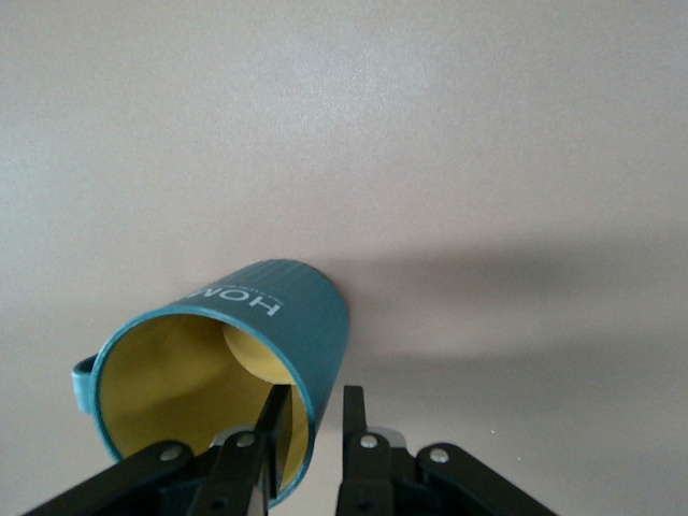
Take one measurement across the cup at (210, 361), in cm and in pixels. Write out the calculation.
Real size ~ 8.7 cm
Edges: (113, 335), (329, 393)
Size in pixels = sqrt((329 - 113)**2 + (393 - 335)**2) = 224 px
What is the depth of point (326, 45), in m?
0.208
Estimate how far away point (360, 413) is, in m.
0.138
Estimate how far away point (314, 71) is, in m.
0.211
